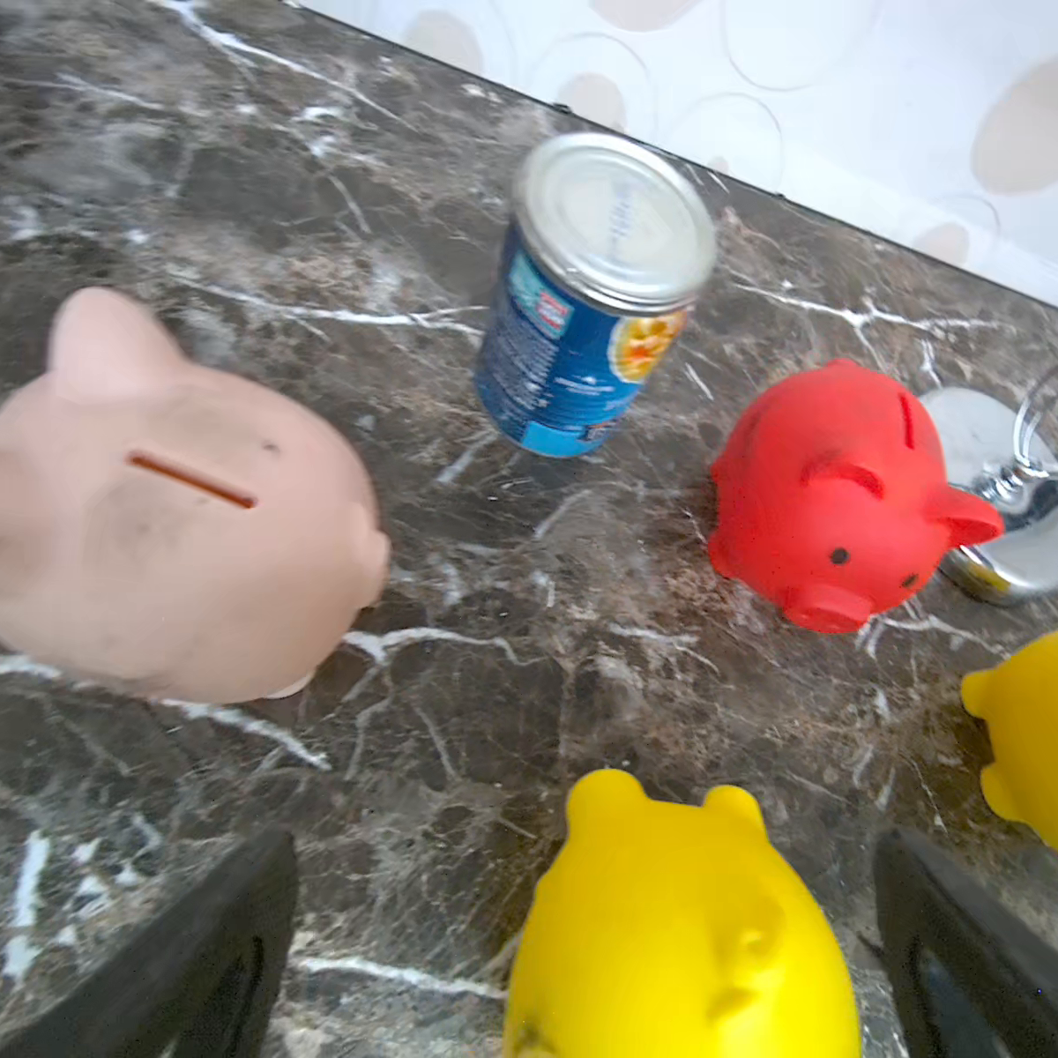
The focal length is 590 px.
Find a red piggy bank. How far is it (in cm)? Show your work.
Pixel: (844, 516)
Edge pixels: (757, 399), (899, 602)
Apparent size = √((899 − 757)² + (602 − 399)²) = 248 px
Real size ≈ 10.7 cm
Distance = focal length × real size ÷ apparent size = 590 × 10.7 ÷ 248 = 25.5 cm
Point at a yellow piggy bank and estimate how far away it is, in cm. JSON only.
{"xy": [679, 953], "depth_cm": 14.9}
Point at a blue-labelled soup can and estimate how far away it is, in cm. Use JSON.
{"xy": [608, 255], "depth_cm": 22.7}
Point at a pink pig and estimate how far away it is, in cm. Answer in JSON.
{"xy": [150, 531], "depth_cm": 15.2}
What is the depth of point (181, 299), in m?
0.284
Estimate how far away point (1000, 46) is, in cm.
41.3
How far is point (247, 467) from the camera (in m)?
0.165
